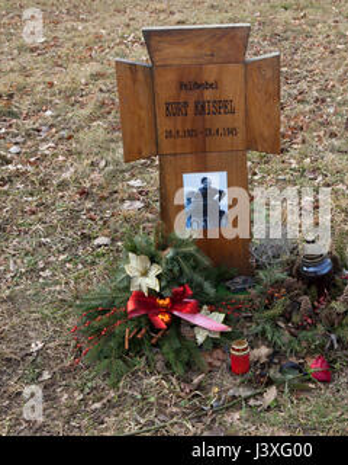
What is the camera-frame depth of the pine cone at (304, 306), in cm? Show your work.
Opposite edges: (305, 295), (305, 317)
Physical span across the view ≈ 12.9 cm
Apparent span = 317 − 295 = 22 px
Focal length ≈ 550 px
Distance = focal length × physical span ÷ apparent span = 550 × 12.9 ÷ 22 = 322.5 cm
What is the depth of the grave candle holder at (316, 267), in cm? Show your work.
Opposite edges: (316, 241), (316, 286)
Physical span across the view ≈ 27.4 cm
Apparent span = 286 − 241 = 45 px
Distance = focal length × physical span ÷ apparent span = 550 × 27.4 ÷ 45 = 334.9 cm
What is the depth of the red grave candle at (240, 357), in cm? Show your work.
Opposite edges: (239, 339), (239, 375)
Physical span across the view ≈ 20.0 cm
Apparent span = 375 − 339 = 36 px
Distance = focal length × physical span ÷ apparent span = 550 × 20.0 ÷ 36 = 305.6 cm
